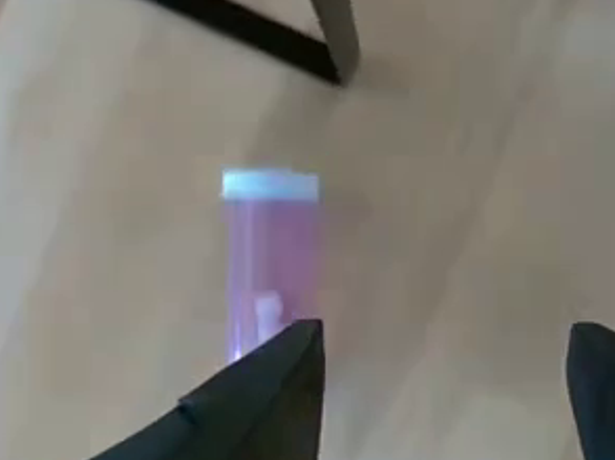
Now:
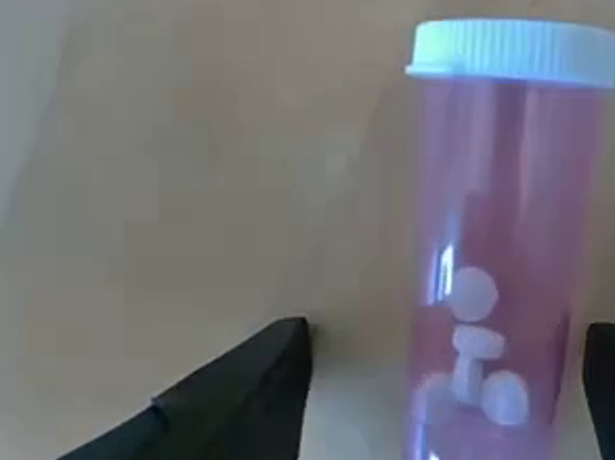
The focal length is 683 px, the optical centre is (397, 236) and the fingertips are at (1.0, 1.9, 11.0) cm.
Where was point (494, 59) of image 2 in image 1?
[260, 189]
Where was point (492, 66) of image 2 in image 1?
[259, 193]
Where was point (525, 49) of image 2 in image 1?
[275, 183]
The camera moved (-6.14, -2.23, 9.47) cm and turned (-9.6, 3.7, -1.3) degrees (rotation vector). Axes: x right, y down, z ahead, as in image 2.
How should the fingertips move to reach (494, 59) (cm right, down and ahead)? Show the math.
In image 1: (260, 189)
Lens distortion: small
Corrected for the turn = (260, 189) rotated by (9.6, -3.7, 1.3) degrees = (212, 66)
Parallax in x = 212 − 494 = -282 px
Pixels from centre = 212 − 397 = -185 px
Depth = (focal length × move right − pixels from centre × move ahead) / parallax = (683 × (-6.14) − (-185) × 9.47) / (-282) = (-4193.62 − (-1751.95)) / (-282) = -2441.67 / (-282) = 8.7 cm
Right of the camera = (x − centre x) × depth / focal length = (494 − 397) × 8.7 / 683 = 1.2 cm
Down from the camera = (y − centre y) × depth / focal length = (59 − 236) × 8.7 / 683 = -2.3 cm
Offset = (right, down, depth) − fingertips = (1.2, -2.3, 8.7) − (1.0, 1.9, 11.0) = (0.2, -4.2, -2.3) cm
If I closed now, would that point be between the fingertips? no
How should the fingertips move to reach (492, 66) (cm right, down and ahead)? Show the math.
In image 1: (259, 193)
Lens distortion: small
Corrected for the turn = (259, 193) rotated by (9.6, -3.7, 1.3) degrees = (211, 70)
Parallax in x = 211 − 492 = -281 px
Pixels from centre = 211 − 397 = -186 px
Depth = (focal length × move right − pixels from centre × move ahead) / parallax = (683 × (-6.14) − (-186) × 9.47) / (-281) = (-4193.62 − (-1761.42)) / (-281) = -2432.2 / (-281) = 8.7 cm
Right of the camera = (x − centre x) × depth / focal length = (492 − 397) × 8.7 / 683 = 1.2 cm
Down from the camera = (y − centre y) × depth / focal length = (66 − 236) × 8.7 / 683 = -2.2 cm
Offset = (right, down, depth) − fingertips = (1.2, -2.2, 8.7) − (1.0, 1.9, 11.0) = (0.2, -4.1, -2.3) cm
If I closed now, would that point be between the fingertips? no
